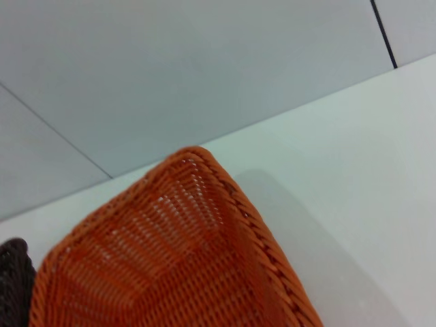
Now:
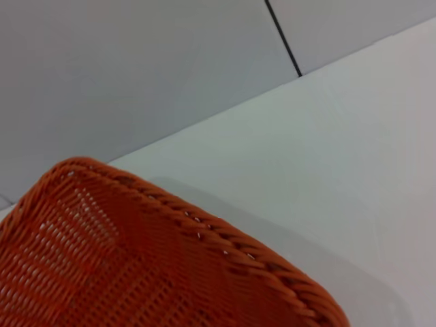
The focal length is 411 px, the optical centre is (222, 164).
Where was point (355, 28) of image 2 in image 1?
out of view
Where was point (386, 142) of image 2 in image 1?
out of view
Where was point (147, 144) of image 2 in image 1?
[235, 130]
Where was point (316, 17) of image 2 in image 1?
[418, 10]
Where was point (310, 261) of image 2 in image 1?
[403, 248]
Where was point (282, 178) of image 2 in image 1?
[374, 167]
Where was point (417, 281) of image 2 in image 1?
out of view
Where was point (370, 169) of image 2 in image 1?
out of view
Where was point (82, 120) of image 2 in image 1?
[181, 104]
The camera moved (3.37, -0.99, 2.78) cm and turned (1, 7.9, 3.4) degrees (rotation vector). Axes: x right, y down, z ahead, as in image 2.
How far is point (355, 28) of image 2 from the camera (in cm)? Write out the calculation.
In image 1: out of view, so can't triangulate
Estimated depth ≈ 42.1 cm
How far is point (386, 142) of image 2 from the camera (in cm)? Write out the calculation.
In image 1: out of view, so can't triangulate
Estimated depth ≈ 36.6 cm
